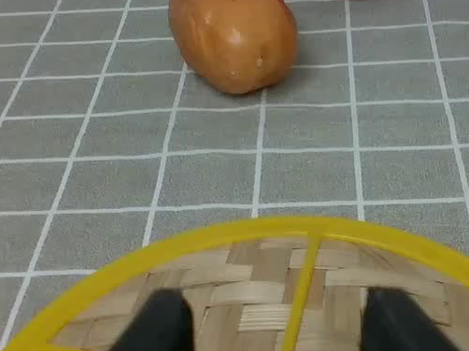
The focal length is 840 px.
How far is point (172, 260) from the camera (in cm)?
31.4
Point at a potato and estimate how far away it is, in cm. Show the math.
Location: (232, 21)
Edges: (181, 54), (284, 3)
Apparent size = sqrt((284 - 181)**2 + (54 - 3)**2) = 115 px
Physical size ~ 5.5 cm
Distance from the camera = focal length * physical size / apparent size = 840 * 5.5 / 115 = 40.2 cm
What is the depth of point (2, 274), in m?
0.330
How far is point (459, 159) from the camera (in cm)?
36.4
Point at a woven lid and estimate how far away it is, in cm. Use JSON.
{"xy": [252, 275], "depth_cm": 30.3}
